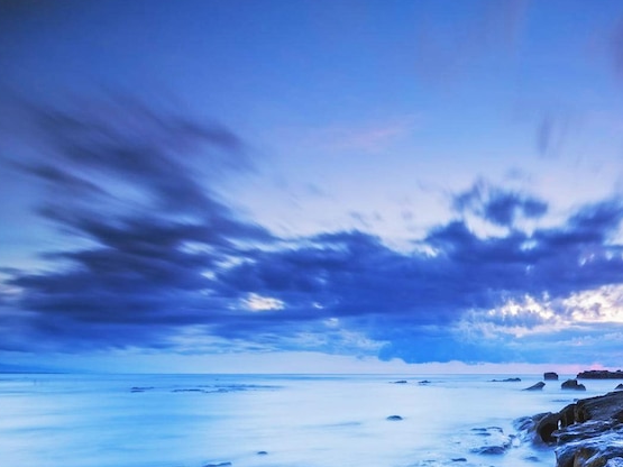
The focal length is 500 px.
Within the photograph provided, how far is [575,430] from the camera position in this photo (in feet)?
61.1

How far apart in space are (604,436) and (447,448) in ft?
40.7

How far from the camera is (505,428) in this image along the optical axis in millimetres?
33262

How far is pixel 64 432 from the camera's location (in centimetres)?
3700

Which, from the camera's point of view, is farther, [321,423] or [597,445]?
[321,423]

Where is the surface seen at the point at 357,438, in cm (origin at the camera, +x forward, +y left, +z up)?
(3114, -288, -1295)

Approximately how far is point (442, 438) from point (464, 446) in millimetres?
5119

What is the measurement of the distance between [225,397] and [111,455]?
49382mm

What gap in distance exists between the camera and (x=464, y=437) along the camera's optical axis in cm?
2956

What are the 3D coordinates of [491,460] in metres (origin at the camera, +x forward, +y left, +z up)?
(20.39, -7.35, -9.35)

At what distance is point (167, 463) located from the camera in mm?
24180

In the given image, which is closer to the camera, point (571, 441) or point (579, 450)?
point (579, 450)

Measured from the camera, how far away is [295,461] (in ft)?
76.0

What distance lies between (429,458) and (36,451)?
22337 mm

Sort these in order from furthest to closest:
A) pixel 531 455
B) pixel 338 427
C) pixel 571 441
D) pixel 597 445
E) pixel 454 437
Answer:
pixel 338 427
pixel 454 437
pixel 531 455
pixel 571 441
pixel 597 445

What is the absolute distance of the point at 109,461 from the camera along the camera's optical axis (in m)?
25.1

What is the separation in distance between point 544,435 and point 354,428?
1508 centimetres

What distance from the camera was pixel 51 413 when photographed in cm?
5179

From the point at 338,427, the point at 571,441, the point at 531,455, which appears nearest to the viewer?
the point at 571,441

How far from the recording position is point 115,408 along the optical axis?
58.4 meters

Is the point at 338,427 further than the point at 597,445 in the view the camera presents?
Yes

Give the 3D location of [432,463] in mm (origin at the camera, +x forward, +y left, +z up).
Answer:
(20957, -5110, -9731)

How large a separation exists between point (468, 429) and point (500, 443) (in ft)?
35.2
